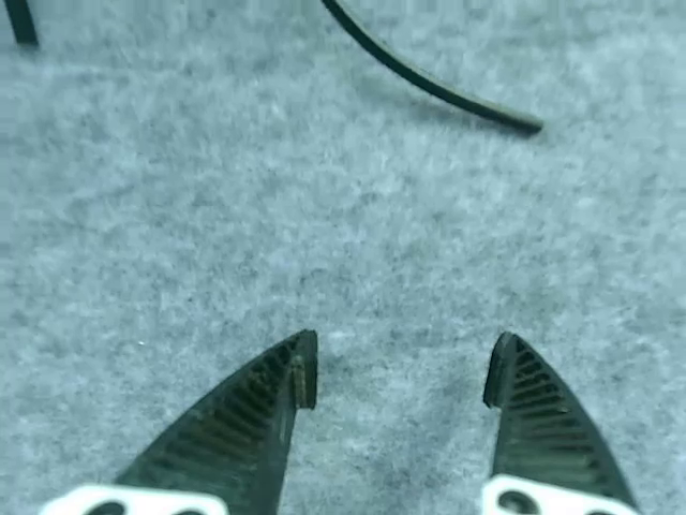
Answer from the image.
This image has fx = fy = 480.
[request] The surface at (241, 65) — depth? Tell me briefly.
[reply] Around 128 mm.
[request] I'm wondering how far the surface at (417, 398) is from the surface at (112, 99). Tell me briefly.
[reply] 116 mm or so.
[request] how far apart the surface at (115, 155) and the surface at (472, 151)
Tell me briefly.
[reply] Just about 95 mm.
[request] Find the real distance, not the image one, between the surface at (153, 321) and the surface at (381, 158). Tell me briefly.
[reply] 76 mm
